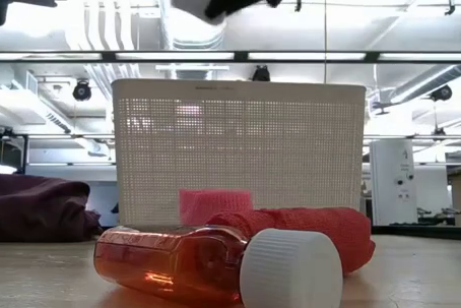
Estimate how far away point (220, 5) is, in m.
0.38
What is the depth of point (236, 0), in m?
0.38
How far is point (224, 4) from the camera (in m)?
0.38
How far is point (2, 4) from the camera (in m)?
0.40
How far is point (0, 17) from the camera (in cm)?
41.3
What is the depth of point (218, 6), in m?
0.39
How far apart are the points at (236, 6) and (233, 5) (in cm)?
1.9
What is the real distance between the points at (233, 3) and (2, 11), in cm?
28.1
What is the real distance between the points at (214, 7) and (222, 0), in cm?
1.2
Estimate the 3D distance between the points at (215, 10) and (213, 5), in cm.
0.6
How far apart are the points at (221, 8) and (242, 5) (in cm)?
2.9
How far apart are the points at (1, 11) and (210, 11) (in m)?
0.26
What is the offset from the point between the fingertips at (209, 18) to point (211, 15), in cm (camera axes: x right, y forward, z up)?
0.2, -0.9, -0.1
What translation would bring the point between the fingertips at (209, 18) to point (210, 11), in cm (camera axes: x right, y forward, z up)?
0.0, -1.0, 0.3
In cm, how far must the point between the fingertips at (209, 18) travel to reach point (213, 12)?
1.2
